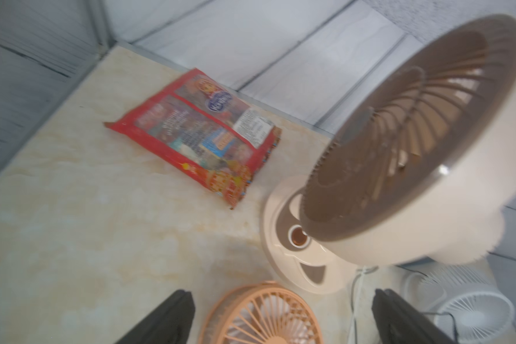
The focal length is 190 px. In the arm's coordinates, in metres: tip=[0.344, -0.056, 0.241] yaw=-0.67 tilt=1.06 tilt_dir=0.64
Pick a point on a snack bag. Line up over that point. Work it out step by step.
Snack bag: pixel (197, 135)
Where the gripper would land: (208, 295)
Error right in the image ≈ -0.056 m
Error up in the image ≈ 0.221 m
Image right, in the arm's axes = (cos(yaw), sin(yaw)) = (cos(-0.67), sin(-0.67)) = (0.784, -0.621)
Image up, in the arm's axes = (-sin(yaw), cos(yaw)) = (0.621, 0.784)
Move = error right × image right + error up × image up = -0.056 × (0.784, -0.621) + 0.221 × (0.621, 0.784) = (0.093, 0.208) m
New position = tip + move = (0.344, -0.056) + (0.093, 0.208) = (0.437, 0.152) m
Length of the move = √(0.093² + 0.208²) = 0.228 m
Lined up before the move (within 0.02 m)? 0.228 ≥ 0.02, so no
